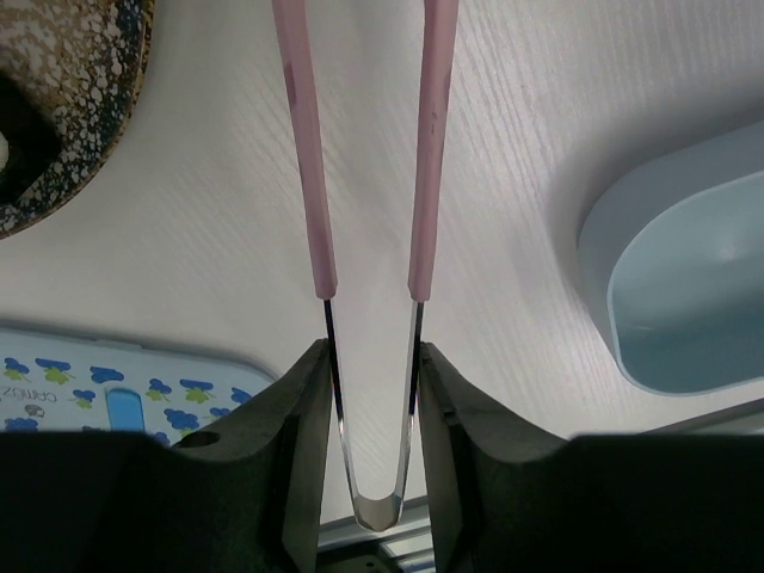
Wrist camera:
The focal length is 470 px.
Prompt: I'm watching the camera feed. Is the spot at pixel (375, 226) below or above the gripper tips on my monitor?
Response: Above

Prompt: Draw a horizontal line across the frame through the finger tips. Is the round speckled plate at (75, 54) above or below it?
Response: Above

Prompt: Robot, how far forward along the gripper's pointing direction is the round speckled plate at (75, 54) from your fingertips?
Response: Approx. 8.3 centimeters

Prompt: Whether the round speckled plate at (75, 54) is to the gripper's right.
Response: No

